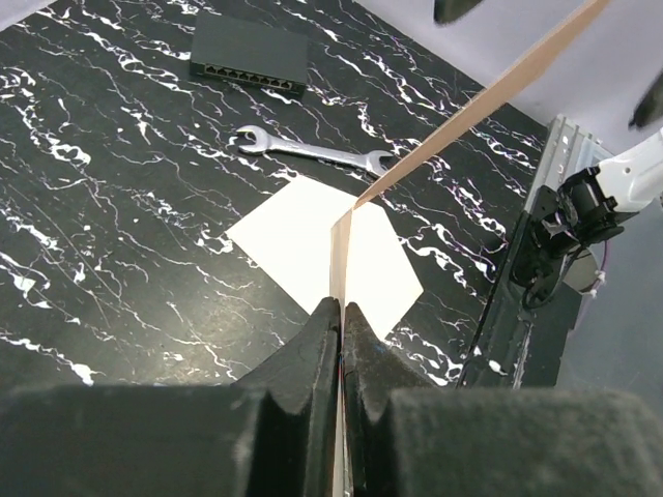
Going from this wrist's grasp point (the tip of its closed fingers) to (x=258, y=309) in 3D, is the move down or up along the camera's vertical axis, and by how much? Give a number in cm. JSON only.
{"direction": "down", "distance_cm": 4.8}

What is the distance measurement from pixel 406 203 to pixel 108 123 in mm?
393

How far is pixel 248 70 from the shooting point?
61.9cm

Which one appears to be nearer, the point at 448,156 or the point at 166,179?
the point at 166,179

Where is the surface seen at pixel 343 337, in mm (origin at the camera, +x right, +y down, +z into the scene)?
(3, 21, 108)

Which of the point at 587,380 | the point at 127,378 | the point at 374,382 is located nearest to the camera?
the point at 374,382

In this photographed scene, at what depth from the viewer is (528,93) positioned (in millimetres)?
806

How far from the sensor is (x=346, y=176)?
2.022 ft

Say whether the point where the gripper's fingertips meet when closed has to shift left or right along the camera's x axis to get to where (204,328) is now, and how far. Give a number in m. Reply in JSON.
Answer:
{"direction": "left", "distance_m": 0.136}

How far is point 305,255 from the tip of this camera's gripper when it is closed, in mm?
396

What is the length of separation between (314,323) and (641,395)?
676mm

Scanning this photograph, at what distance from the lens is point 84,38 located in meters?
0.59

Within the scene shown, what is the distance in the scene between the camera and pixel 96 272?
46.9 cm

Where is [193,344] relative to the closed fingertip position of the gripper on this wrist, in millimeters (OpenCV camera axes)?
(-145, 80, 315)

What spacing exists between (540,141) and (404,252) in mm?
380

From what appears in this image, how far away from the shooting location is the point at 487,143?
28.71 inches

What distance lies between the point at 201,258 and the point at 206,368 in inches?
4.82

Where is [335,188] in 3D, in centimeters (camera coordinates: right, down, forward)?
(0.5, -7.9, 60.1)

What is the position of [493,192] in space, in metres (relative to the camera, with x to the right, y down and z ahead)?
(0.251, -0.087, 0.685)

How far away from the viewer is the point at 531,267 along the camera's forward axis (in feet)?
2.06

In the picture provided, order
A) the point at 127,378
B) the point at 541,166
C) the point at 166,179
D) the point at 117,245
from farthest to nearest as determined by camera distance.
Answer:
the point at 541,166 > the point at 166,179 > the point at 117,245 > the point at 127,378

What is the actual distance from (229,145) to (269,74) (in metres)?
0.13

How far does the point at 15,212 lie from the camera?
0.47 meters

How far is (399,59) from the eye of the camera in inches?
29.88

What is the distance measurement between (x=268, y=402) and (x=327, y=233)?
529mm

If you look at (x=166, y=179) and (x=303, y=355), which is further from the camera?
(x=166, y=179)
